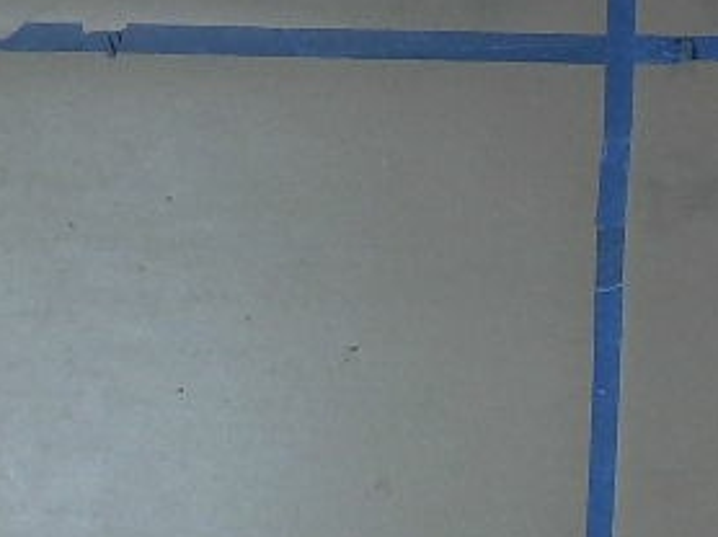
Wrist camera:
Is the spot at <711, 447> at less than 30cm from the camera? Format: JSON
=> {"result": false}
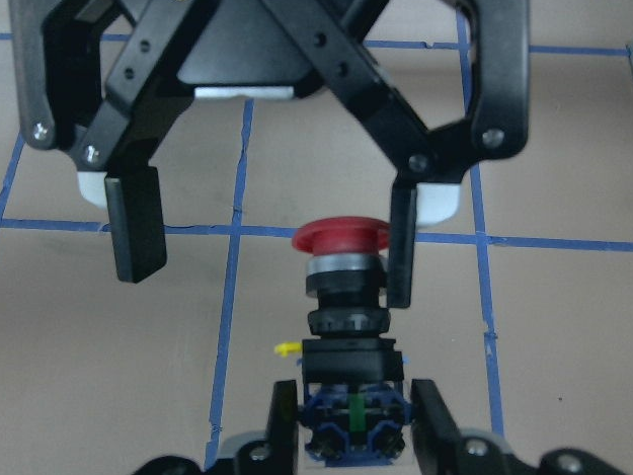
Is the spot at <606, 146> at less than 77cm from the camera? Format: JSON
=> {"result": true}
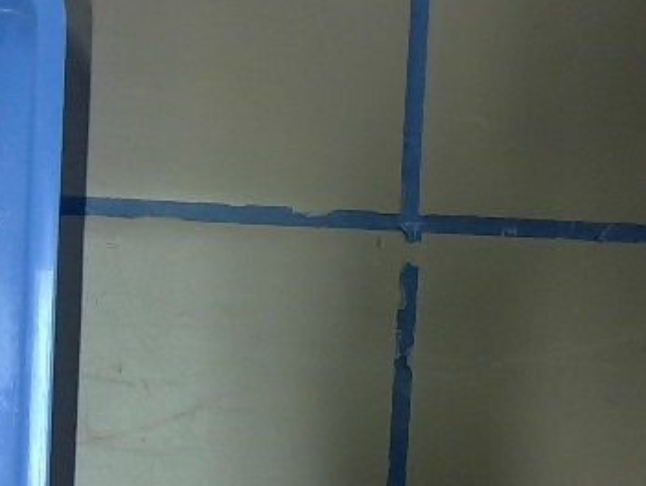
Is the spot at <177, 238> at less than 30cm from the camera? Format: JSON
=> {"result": false}
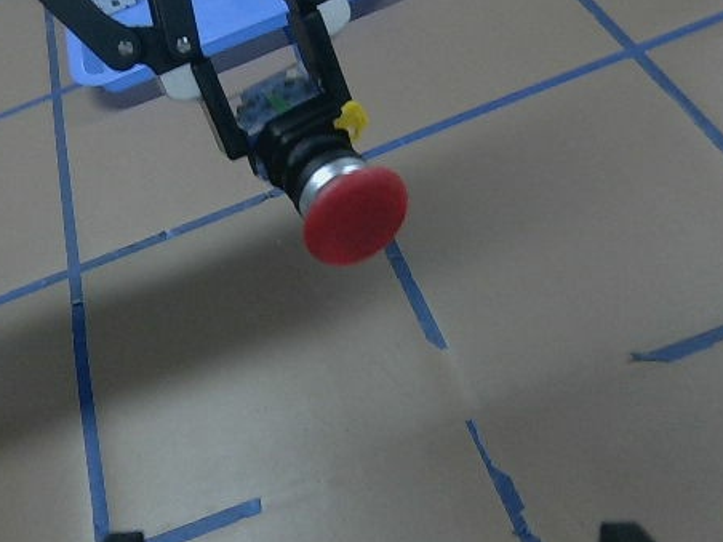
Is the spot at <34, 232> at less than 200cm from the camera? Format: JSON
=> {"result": true}
